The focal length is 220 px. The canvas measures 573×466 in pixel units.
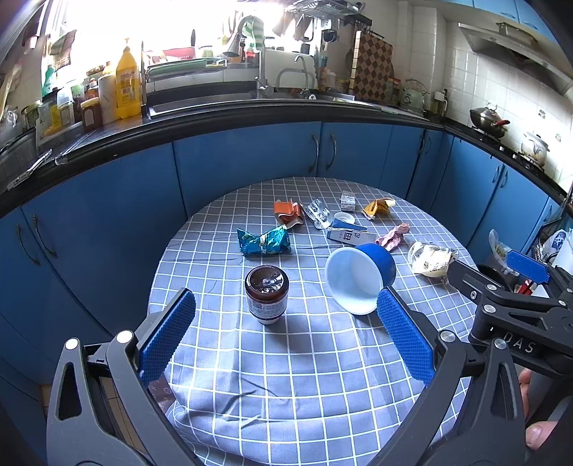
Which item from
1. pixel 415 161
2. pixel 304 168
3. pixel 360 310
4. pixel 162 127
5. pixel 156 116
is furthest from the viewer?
pixel 415 161

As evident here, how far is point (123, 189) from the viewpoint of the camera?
0.334 metres

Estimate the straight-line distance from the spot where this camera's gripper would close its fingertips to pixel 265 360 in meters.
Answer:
0.132

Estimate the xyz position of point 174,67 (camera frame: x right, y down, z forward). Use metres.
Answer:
(-0.368, -0.536, 0.509)

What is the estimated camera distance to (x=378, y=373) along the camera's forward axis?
7.61 inches

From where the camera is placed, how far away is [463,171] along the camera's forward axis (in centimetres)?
101.6

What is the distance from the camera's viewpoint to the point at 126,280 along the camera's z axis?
0.429 metres

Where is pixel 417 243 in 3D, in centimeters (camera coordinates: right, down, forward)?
(22.1, 2.1, 32.5)

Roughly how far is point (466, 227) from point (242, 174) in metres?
1.440

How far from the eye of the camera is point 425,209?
1.366 m

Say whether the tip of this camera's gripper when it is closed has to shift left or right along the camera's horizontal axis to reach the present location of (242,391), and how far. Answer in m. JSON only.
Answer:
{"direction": "left", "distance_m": 0.043}

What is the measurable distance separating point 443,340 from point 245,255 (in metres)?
0.299

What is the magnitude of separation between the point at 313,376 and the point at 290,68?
1.074 metres

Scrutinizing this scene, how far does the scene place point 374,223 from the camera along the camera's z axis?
41.9cm

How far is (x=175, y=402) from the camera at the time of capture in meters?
0.152

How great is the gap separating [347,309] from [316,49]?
1209 millimetres

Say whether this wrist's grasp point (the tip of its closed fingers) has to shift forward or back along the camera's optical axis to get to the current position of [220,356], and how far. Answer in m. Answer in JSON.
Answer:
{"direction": "forward", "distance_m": 0.074}

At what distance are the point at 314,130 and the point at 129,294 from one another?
64.7cm

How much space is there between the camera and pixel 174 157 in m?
0.373

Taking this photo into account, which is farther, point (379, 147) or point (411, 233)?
point (379, 147)

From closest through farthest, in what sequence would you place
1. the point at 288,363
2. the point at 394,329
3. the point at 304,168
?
the point at 394,329
the point at 288,363
the point at 304,168

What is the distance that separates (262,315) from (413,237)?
1.114ft

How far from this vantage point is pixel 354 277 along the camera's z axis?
299 mm

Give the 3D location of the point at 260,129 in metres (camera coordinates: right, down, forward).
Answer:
(-0.055, -0.223, 0.449)

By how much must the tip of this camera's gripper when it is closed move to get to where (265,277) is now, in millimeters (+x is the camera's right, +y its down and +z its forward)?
(-20, 11, 85)

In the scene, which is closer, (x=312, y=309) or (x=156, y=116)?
(x=312, y=309)

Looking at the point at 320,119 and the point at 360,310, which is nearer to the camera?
the point at 360,310
